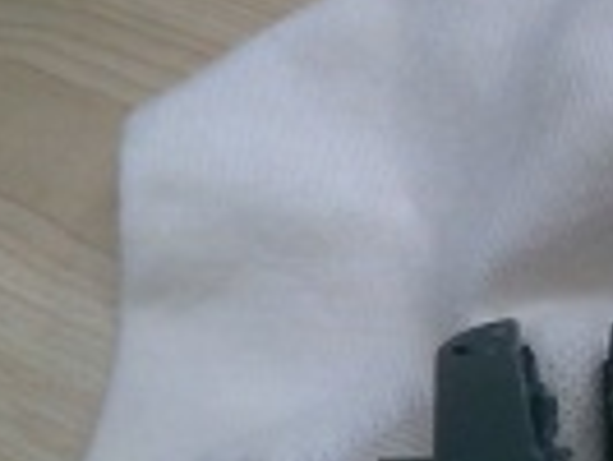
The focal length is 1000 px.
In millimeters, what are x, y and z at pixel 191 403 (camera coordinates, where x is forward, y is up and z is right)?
(105, -18, -11)

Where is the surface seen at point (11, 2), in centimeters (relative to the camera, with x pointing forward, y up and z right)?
(17.7, 3.6, -4.6)

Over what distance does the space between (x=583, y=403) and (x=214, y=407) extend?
1.49 inches

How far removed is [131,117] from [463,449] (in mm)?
84

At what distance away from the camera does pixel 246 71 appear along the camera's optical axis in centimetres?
13.2

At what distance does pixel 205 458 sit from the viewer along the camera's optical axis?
0.100m

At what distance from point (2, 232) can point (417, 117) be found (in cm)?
6.3

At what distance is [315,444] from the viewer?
0.097 m

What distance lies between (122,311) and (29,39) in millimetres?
60

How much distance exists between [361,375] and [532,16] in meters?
0.043

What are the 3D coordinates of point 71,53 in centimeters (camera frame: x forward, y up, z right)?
(16.7, 2.7, -3.5)

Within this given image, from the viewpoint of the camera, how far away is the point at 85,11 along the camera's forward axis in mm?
172

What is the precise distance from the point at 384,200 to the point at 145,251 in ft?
0.098

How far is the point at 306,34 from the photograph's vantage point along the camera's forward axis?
0.434ft

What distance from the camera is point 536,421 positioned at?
0.083m

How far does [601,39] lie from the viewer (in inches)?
3.76

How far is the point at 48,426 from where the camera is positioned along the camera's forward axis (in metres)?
0.127

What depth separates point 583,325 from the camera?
0.309 feet
